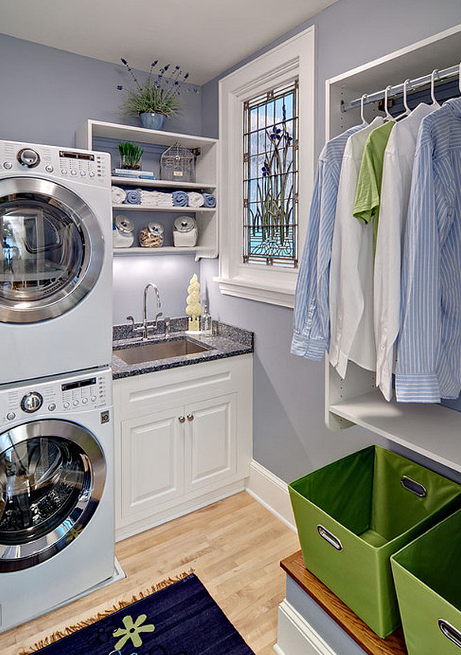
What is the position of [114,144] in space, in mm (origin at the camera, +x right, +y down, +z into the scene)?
(-688, -1078, 2682)

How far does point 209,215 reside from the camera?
9.58 feet

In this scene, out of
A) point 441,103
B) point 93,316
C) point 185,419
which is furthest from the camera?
point 185,419

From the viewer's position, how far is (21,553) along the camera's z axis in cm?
185

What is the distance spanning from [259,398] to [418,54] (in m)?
1.91

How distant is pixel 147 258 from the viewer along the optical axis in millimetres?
2909

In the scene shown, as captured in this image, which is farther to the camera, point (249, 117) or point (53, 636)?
point (249, 117)

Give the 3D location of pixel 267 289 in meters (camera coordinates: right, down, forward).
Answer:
(0.21, -0.21, 2.50)

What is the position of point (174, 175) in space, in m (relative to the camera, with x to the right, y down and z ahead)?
(-0.35, -0.94, 2.81)

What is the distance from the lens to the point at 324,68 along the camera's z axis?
6.98 ft

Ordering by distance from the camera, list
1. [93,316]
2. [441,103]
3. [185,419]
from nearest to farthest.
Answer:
1. [441,103]
2. [93,316]
3. [185,419]

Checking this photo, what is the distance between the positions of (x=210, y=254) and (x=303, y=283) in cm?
150

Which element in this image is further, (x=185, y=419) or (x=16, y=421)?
(x=185, y=419)

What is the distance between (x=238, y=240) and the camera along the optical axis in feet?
9.43

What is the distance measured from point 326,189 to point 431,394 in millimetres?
696

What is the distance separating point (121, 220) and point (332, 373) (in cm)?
165

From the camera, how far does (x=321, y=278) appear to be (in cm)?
144

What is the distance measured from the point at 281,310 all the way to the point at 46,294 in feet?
4.01

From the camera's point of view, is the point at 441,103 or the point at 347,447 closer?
the point at 441,103

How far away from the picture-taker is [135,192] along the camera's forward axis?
2532 millimetres

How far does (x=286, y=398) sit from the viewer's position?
2526 mm

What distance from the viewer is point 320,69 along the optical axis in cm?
215

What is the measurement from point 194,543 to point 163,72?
8.78 ft
